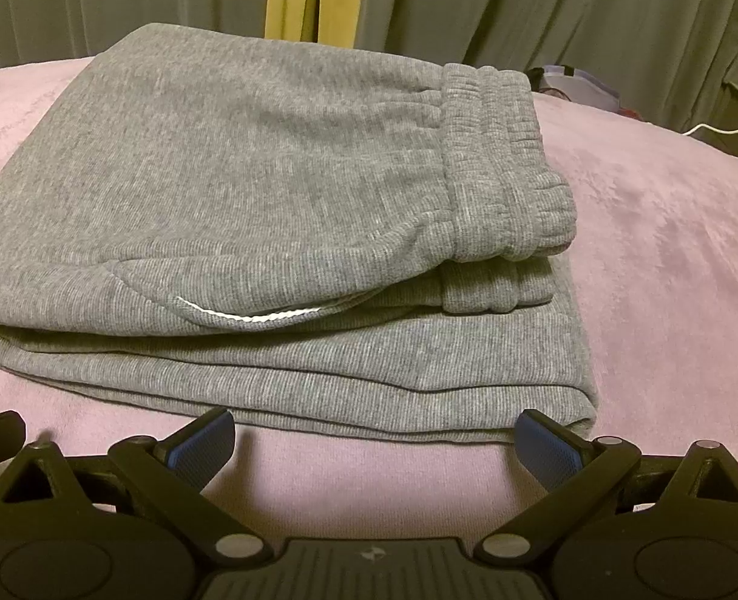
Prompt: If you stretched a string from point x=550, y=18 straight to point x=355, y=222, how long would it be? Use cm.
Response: About 114.1 centimeters.

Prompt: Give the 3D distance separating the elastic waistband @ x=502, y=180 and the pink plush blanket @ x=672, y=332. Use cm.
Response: About 16.3 centimeters.

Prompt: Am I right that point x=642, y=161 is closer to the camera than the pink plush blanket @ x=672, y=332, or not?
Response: No.

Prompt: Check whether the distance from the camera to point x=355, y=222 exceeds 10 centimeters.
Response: Yes.

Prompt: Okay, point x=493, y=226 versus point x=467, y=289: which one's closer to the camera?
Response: Point x=493, y=226.

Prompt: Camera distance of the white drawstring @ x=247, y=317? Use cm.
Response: About 15.4 centimeters.

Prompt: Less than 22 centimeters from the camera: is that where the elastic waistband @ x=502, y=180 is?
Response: Yes.

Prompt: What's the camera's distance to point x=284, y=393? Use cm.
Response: About 16.5 centimeters.

